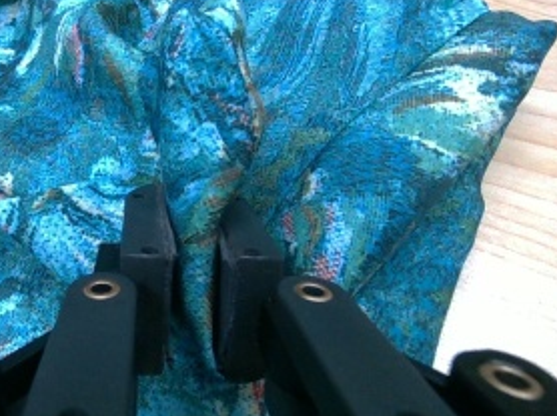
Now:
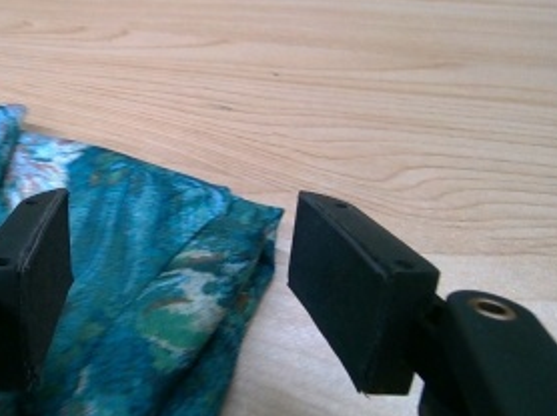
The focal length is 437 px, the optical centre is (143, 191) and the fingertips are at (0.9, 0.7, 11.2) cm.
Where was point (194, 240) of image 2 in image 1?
[460, 36]
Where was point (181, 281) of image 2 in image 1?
[446, 78]
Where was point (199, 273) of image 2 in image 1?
[473, 70]
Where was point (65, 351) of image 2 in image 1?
[272, 162]
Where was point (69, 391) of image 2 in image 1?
[290, 199]
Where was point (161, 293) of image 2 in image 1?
[418, 91]
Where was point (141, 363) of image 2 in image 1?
[399, 163]
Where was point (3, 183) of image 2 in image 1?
out of view
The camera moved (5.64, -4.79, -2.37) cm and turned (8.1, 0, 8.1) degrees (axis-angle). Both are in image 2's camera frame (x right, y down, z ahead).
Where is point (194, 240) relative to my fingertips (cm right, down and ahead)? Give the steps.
Same point in image 1: (460, 36)
Lens distortion: small
Without the rotation = (460, 36) rotated by (-8.1, 0, -8.1) degrees = (426, 62)
Shift in x = 426 - 194 = 232 px
Pixels from centre = 426 - 143 = 283 px
Depth = (focal length · move right - pixels from centre · move ahead) / shift = (437 · 5.64 - 283 · (-2.37)) / 232 = (2464.68 - (-670.71)) / 232 = 3135.39 / 232 = 13.5 cm
Right of the camera = (x - centre x) · depth / focal length = (194 - 143) · 13.5 / 437 = 1.6 cm
Down from the camera = (y - centre y) · depth / focal length = (240 - 191) · 13.5 / 437 = 1.5 cm
Offset = (right, down, depth) - fingertips = (1.6, 1.5, 13.5) - (0.9, 0.7, 11.2) = (0.7, 0.8, 2.3) cm
Between the fingers? no
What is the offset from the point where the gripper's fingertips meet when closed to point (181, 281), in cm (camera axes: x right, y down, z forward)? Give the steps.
Same point in image 1: (446, 78)
Lens distortion: small
Without the rotation = (446, 78) rotated by (-8.1, 0, -8.1) degrees = (422, 102)
Shift in x = 422 - 181 = 241 px
Pixels from centre = 422 - 143 = 279 px
Depth = (focal length · move right - pixels from centre · move ahead) / shift = (437 · 5.64 - 279 · (-2.37)) / 241 = (2464.68 - (-661.23)) / 241 = 3125.91 / 241 = 13.0 cm
Right of the camera = (x - centre x) · depth / focal length = (181 - 143) · 13.0 / 437 = 1.1 cm
Down from the camera = (y - centre y) · depth / focal length = (281 - 191) · 13.0 / 437 = 2.7 cm
Offset = (right, down, depth) - fingertips = (1.1, 2.7, 13.0) - (0.9, 0.7, 11.2) = (0.2, 2.0, 1.8) cm
Between the fingers? no
